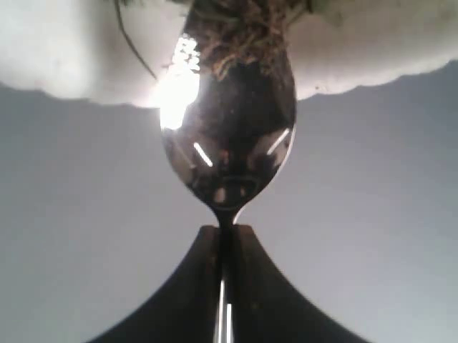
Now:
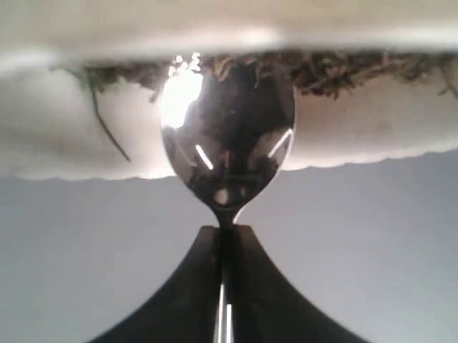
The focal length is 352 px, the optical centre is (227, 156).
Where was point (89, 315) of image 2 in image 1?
[98, 279]
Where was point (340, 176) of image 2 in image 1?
[348, 139]
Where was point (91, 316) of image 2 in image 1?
[100, 281]
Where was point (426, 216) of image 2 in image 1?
[436, 178]
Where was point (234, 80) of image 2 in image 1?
moved
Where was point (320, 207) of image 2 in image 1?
[328, 171]
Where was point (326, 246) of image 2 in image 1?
[333, 210]
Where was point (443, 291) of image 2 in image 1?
[451, 253]
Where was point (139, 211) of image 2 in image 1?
[144, 178]
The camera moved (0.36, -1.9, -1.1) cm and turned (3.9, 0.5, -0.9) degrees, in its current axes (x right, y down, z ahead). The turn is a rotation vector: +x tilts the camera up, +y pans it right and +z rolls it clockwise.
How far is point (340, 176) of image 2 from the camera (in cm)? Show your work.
Match in image 1: (348, 139)
Lens distortion: small
Without the rotation = (348, 139) rotated by (-3.9, -0.5, 0.9) degrees = (345, 165)
Shift in y = 165 - 176 = -11 px
Pixels from centre = 165 - 156 = 9 px
Depth = (focal length × move down - pixels from centre × move ahead) / shift = (352 × (-1.9) - 9 × (-1.1)) / (-11) = (-668.8 - (-9.9)) / (-11) = -658.9 / (-11) = 59.9 cm
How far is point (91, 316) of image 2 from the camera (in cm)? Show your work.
Match in image 1: (100, 281)
Lens distortion: small
Without the rotation = (100, 281) rotated by (-3.9, -0.5, 0.9) degrees = (91, 307)
Shift in y = 307 - 316 = -9 px, too small to triangulate
Depth ≈ 55.1 cm
